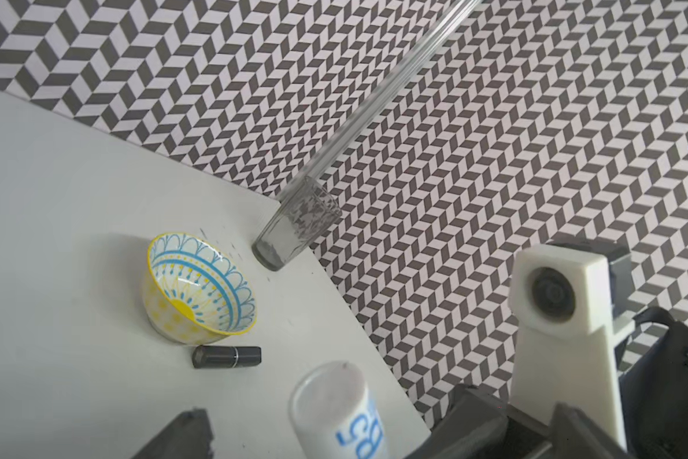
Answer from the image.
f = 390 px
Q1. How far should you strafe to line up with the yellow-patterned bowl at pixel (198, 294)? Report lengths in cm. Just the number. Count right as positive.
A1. -18.2

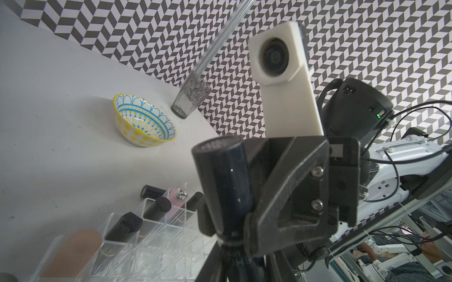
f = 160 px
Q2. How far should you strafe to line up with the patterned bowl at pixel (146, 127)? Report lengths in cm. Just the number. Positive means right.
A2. -21.7

